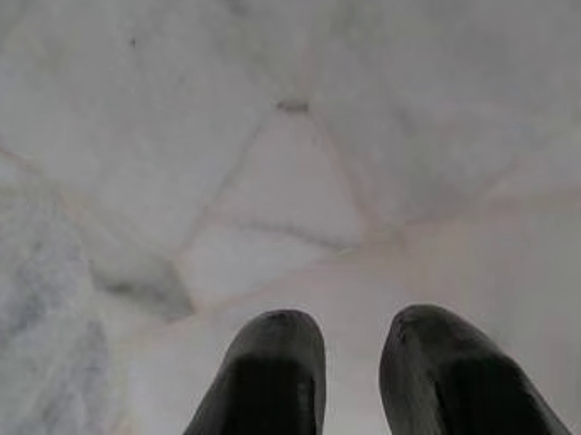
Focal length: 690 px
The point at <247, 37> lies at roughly 744mm from the camera.
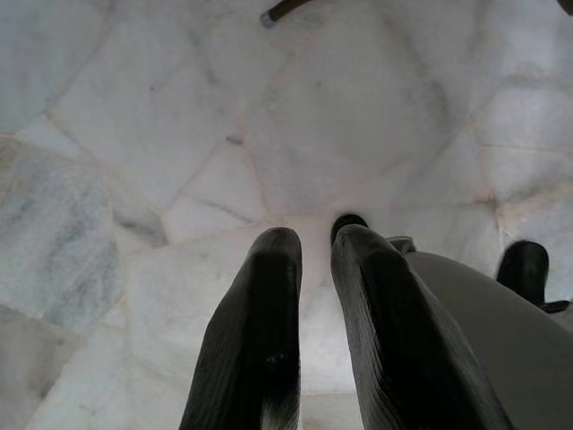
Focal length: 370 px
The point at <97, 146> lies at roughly 726mm from the camera.
